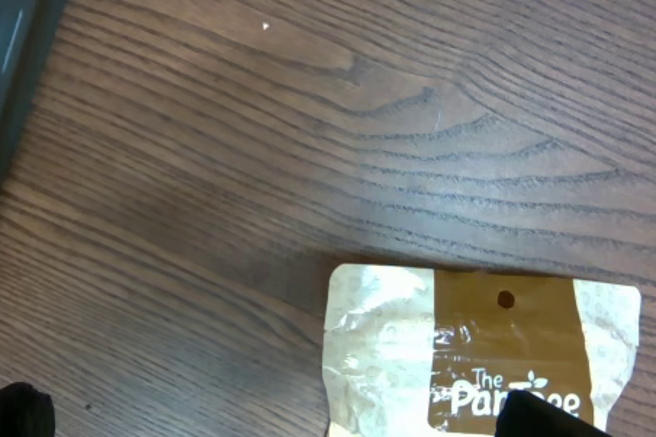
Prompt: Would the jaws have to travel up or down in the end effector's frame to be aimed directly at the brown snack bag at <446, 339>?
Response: Move down.

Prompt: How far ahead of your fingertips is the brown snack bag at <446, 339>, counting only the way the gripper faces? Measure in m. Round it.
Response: Roughly 0.08 m ahead of the tips.

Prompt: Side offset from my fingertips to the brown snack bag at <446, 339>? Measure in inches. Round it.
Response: 3 in to the right, approximately.

